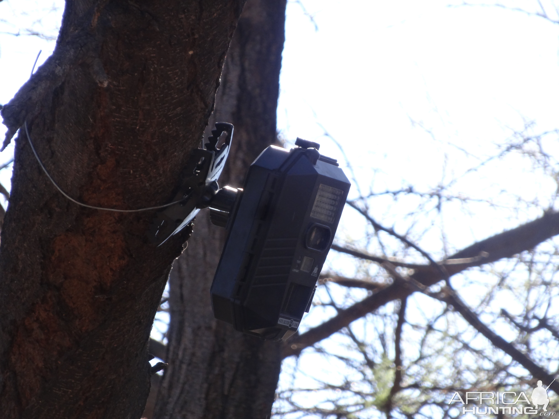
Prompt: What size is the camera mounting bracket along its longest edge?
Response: 101 mm.

